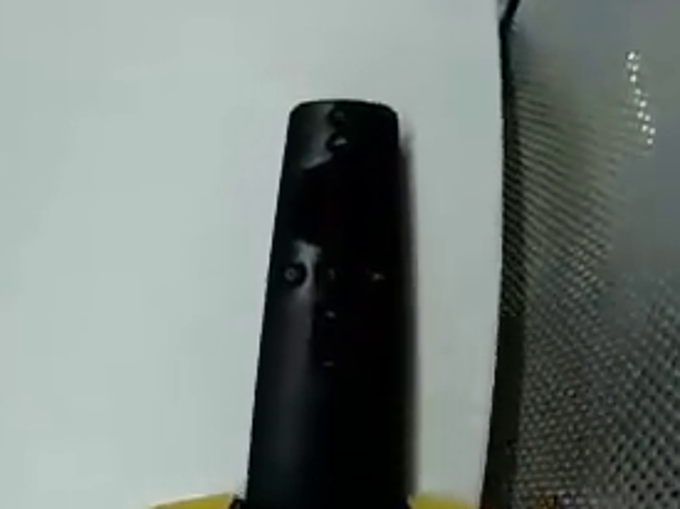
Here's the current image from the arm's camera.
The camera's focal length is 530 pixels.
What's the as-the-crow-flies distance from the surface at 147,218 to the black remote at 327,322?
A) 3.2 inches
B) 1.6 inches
A
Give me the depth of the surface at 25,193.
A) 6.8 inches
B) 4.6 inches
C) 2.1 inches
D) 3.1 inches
A
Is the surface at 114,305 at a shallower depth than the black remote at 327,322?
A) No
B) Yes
A
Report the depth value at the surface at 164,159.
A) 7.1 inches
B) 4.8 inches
A
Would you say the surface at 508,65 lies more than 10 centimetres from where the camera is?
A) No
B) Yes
B
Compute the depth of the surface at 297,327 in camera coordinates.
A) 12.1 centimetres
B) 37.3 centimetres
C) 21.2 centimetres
A
